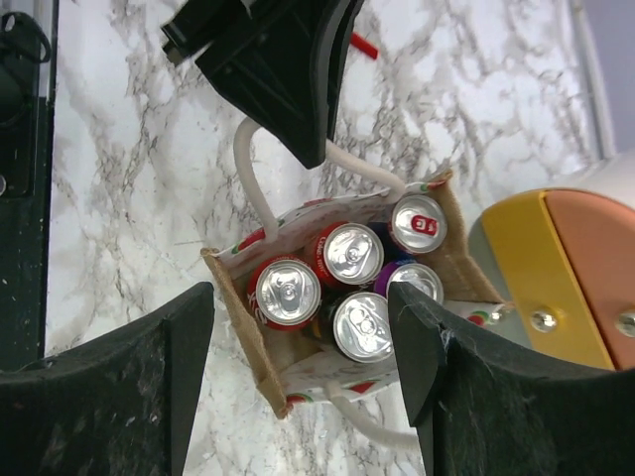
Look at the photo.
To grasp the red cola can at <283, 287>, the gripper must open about 61 mm.
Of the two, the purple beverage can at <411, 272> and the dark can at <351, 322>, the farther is the purple beverage can.
